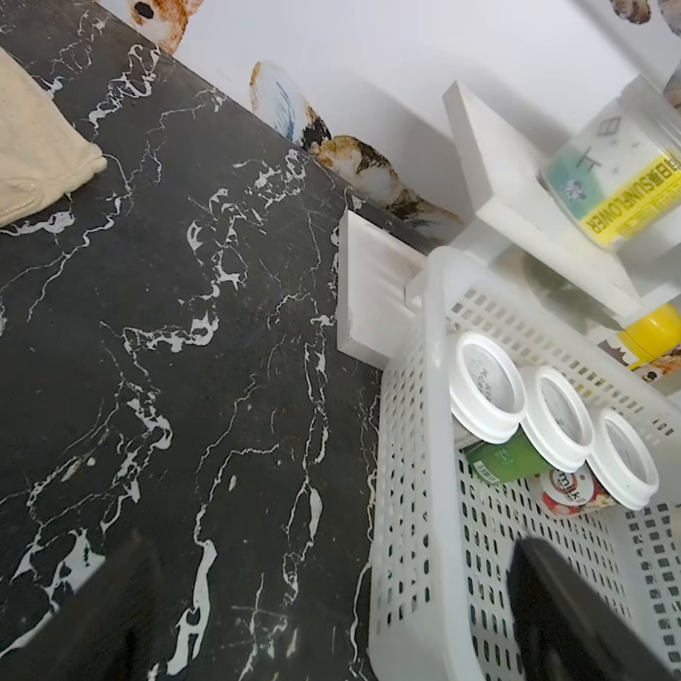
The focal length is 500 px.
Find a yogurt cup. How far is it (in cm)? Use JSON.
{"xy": [489, 398], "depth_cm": 33.5}
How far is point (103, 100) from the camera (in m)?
0.383
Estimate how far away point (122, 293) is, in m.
0.299
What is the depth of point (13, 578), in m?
0.197
